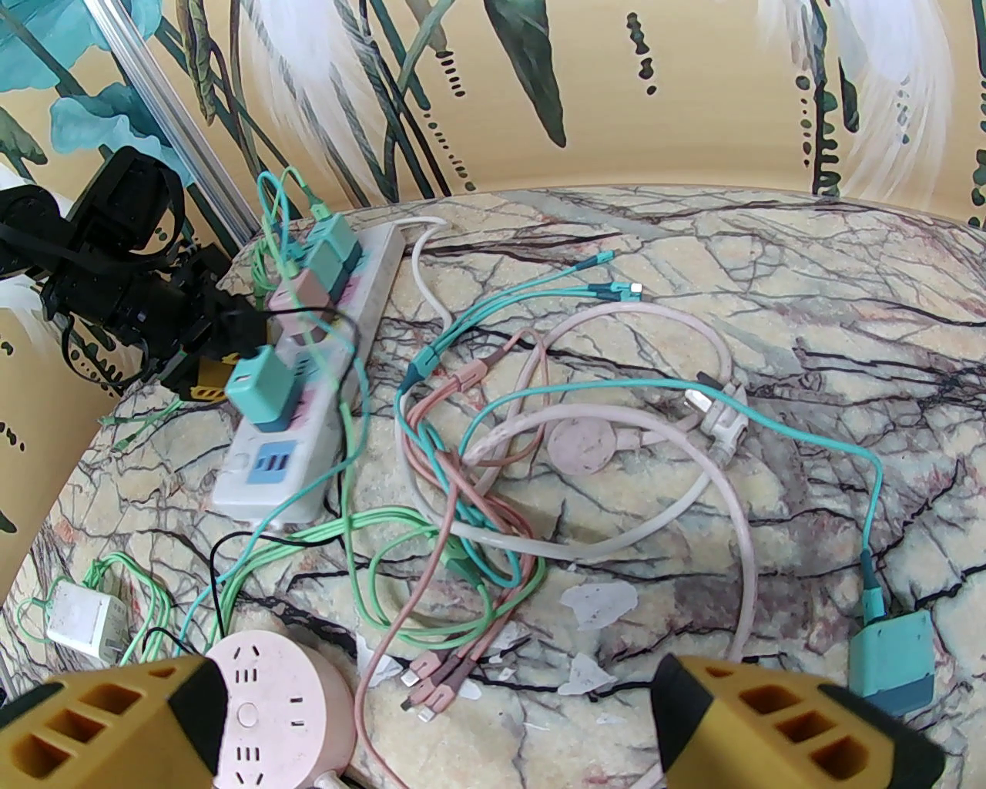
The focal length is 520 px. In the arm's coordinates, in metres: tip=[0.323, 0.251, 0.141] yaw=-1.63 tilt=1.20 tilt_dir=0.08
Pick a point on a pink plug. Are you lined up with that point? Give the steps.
Pink plug: pixel (304, 297)
Going straight down, the gripper lands at: (566, 707)
Error right in the picture ≈ -0.158 m
Error up in the picture ≈ 0.300 m
Picture right, in the arm's axes = (cos(yaw), sin(yaw)) = (cos(-1.63), sin(-1.63)) = (-0.059, -0.998)
Picture up, in the arm's axes = (-sin(yaw), cos(yaw)) = (0.998, -0.059)
Move = error right · picture right + error up · picture up = -0.158 · (-0.059, -0.998) + 0.300 · (0.998, -0.059) = (0.309, 0.140) m
New position = tip + move = (0.323, 0.251) + (0.309, 0.140) = (0.632, 0.391) m
Distance to move = √(0.309² + 0.140²) = 0.339 m
Lined up (within 0.02 m)? 0.339 ≥ 0.02, so no
